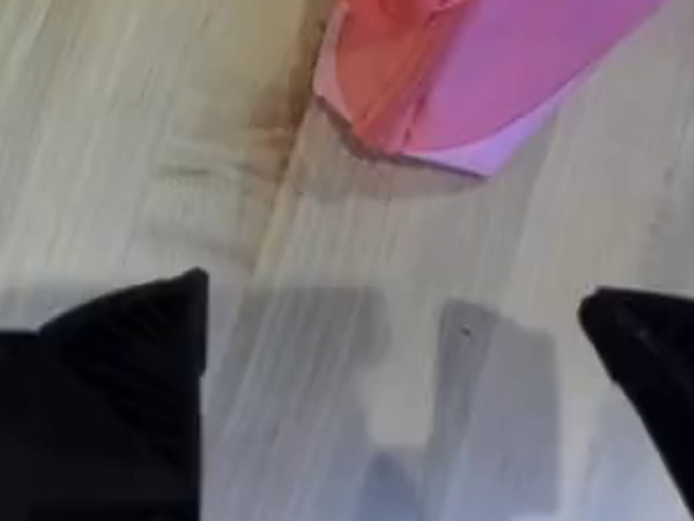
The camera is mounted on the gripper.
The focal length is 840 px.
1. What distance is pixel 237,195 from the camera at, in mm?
310mm.
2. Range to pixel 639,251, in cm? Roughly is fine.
34cm.
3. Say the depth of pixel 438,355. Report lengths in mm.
317mm.
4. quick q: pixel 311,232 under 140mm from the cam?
No.
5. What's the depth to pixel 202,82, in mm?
313mm.
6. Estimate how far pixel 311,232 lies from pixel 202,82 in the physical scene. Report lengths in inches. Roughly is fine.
3in.
